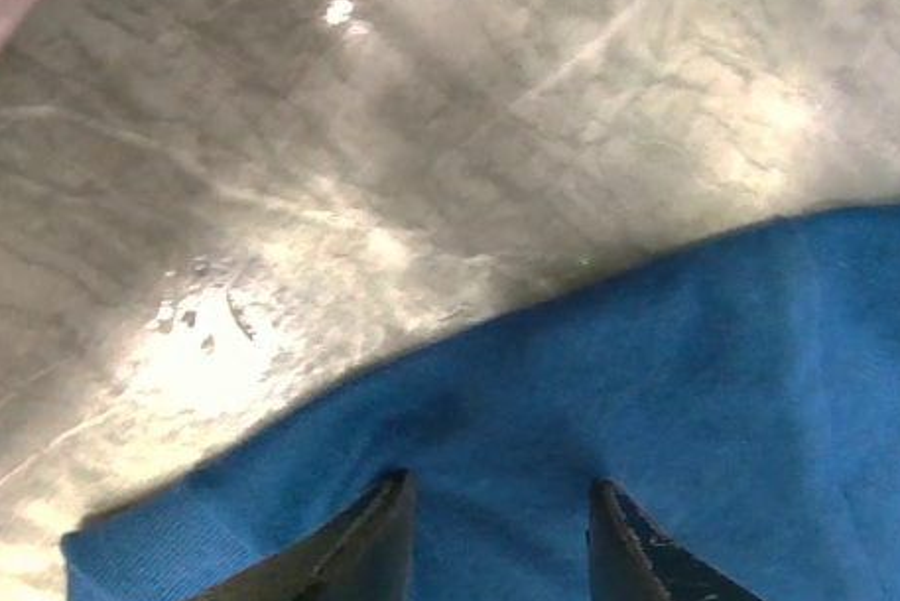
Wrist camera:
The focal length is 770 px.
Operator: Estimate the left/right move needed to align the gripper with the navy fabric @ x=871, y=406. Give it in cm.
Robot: 7.5 centimetres to the right
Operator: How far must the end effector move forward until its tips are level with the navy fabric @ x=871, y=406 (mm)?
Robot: Around 18 millimetres
